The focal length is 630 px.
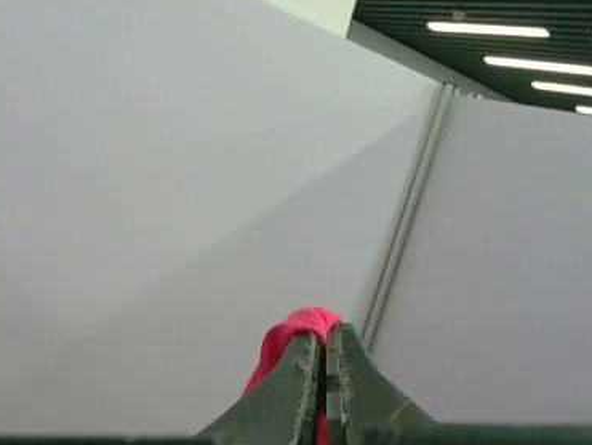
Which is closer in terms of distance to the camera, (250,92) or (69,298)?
(69,298)

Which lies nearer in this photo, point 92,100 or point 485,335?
point 92,100

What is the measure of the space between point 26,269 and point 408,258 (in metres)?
0.669

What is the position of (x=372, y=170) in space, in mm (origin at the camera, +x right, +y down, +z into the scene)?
(138, -93, 1136)

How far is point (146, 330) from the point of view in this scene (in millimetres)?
971

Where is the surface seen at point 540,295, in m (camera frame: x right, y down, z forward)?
(0.389, 0.116, 0.972)

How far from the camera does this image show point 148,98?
0.878 m

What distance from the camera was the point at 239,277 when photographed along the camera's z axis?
1.041 m

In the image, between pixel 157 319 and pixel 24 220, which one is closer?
pixel 24 220

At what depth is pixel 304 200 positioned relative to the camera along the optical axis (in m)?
1.072

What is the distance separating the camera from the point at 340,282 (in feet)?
3.832

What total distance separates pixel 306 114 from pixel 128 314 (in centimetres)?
41.7

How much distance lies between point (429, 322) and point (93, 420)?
0.588m

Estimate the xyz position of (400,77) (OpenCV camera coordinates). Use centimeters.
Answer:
(18.7, -25.7, 111.6)

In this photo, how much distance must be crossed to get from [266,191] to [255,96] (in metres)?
0.152

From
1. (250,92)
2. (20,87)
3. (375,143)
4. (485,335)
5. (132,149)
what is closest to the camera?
(20,87)

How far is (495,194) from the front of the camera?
42.30 inches

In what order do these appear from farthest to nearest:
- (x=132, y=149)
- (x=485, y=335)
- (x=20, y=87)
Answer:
(x=485, y=335) → (x=132, y=149) → (x=20, y=87)

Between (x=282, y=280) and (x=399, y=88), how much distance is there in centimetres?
39.9

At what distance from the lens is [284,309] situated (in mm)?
1112

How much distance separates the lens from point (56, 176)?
0.841 meters

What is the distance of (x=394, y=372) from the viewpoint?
1.176 metres

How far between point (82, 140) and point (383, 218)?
566 mm
